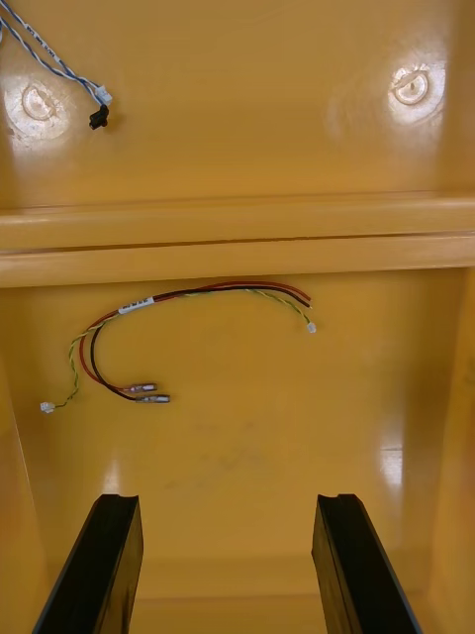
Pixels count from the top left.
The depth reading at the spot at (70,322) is 25.0 cm.
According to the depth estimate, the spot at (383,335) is 25.4 cm from the camera.
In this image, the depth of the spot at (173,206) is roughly 23.0 cm.
